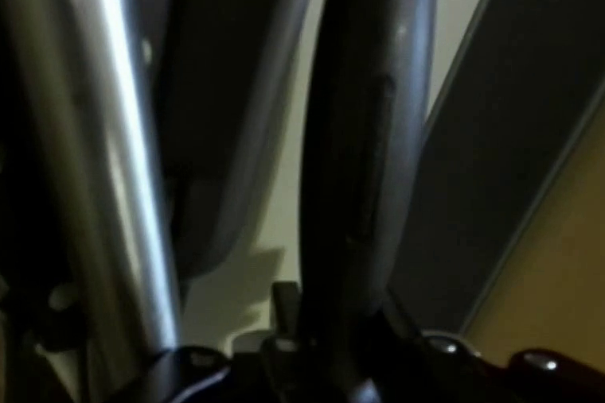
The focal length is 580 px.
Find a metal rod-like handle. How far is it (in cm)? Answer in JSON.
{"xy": [68, 12], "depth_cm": 8.1}
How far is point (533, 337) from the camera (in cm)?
18.6
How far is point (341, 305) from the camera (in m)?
0.140
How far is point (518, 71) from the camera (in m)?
0.172
